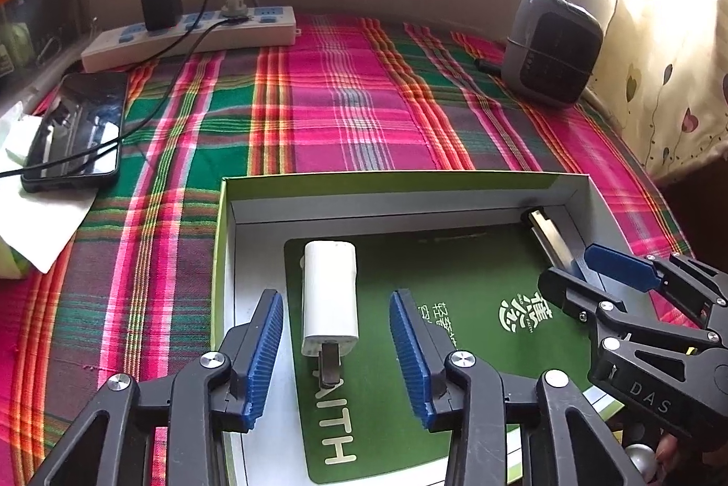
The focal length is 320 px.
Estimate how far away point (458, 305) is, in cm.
15.1
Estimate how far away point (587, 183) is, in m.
0.179
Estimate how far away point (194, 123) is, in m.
0.213
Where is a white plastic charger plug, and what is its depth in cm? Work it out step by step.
Position in the image: (329, 295)
Endpoints: (302, 298), (356, 299)
Size in pixels = √((356 - 302)² + (299 - 298)²) = 54 px
Actual size ≈ 1.9 cm
Depth = focal length · actual size / size in pixels = 320 · 1.9 / 54 = 11.3 cm
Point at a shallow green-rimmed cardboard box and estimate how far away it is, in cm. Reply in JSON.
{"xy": [387, 183], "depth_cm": 15.8}
